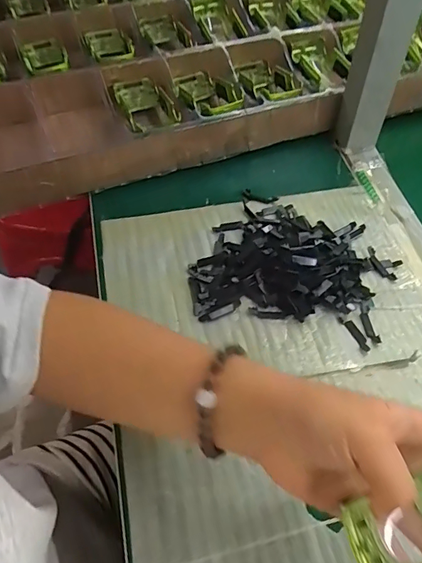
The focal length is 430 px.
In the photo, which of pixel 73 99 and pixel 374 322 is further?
pixel 73 99

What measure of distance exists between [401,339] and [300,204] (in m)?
0.180

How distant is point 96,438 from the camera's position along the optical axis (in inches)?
21.25

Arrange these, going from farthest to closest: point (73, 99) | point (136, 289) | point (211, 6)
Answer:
1. point (211, 6)
2. point (73, 99)
3. point (136, 289)

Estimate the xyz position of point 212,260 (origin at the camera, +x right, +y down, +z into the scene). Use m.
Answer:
(0.003, -0.020, 0.423)

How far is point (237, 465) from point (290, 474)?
8.8 cm

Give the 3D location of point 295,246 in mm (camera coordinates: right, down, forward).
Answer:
(81, -32, 408)

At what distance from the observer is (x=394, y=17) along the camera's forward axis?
1.330 feet

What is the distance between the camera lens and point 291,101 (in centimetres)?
49.6

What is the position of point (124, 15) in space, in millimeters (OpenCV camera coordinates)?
(-118, -372, 639)

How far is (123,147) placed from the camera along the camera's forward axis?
1.558 feet

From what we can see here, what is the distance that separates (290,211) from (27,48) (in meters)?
0.442

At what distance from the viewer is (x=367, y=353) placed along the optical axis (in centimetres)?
36.5

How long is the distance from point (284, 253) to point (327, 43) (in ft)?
1.214

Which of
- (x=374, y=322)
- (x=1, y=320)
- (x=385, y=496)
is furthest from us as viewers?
(x=374, y=322)

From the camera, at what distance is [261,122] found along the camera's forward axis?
49.3 centimetres

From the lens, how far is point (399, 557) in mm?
214

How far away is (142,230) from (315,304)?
0.639 ft

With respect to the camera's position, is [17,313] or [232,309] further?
[232,309]

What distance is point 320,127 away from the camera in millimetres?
523

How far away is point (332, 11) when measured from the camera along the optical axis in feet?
2.230

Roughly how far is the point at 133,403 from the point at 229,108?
0.341 meters

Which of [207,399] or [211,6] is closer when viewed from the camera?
[207,399]
